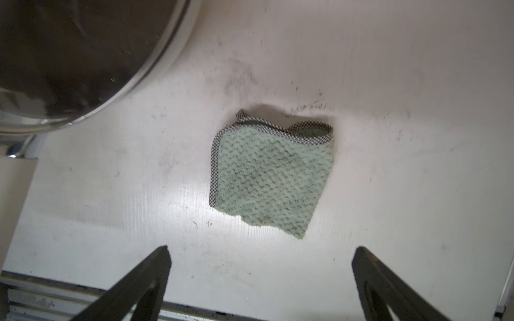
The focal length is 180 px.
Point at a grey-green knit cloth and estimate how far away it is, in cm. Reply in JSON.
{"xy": [270, 163], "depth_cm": 22.7}
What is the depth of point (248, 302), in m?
0.272
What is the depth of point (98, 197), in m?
0.263
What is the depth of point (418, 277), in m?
0.248
